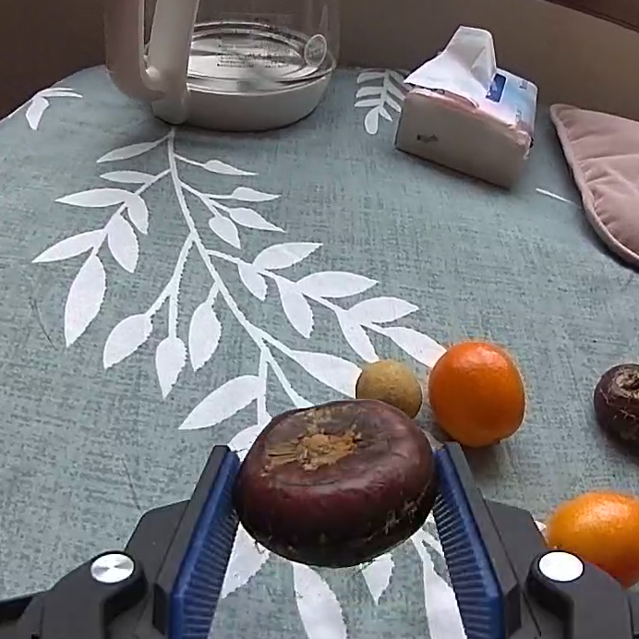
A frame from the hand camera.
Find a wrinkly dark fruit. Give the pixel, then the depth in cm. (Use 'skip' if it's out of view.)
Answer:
(632,404), 22.2 centimeters
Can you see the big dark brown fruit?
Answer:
Yes.
